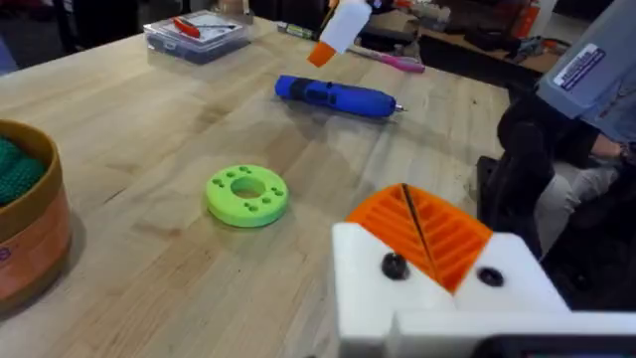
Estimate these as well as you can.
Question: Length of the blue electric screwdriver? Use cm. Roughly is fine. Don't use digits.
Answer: Twenty-three centimetres.

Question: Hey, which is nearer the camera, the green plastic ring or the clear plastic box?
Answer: The green plastic ring.

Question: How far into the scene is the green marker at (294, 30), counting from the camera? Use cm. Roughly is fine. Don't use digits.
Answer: Ninety-three centimetres.

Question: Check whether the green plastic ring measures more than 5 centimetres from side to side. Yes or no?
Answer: Yes.

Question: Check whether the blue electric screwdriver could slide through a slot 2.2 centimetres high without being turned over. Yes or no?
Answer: No.

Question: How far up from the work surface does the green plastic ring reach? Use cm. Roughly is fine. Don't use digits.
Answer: Two centimetres.

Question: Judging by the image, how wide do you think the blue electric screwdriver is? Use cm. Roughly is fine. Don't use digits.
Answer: Four centimetres.

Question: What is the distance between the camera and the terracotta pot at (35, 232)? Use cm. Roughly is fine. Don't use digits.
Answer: Twenty-five centimetres.

